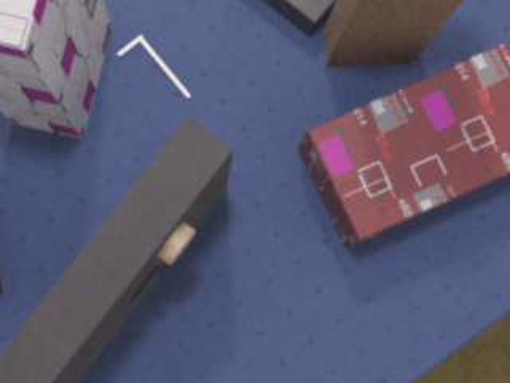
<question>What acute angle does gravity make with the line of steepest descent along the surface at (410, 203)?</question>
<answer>90 degrees</answer>
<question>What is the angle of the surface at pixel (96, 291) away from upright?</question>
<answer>90 degrees</answer>
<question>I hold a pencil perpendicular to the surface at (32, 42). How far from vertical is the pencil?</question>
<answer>88 degrees</answer>
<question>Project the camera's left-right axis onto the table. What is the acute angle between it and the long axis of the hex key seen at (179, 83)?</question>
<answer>50 degrees</answer>
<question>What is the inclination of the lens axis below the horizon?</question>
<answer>80 degrees</answer>
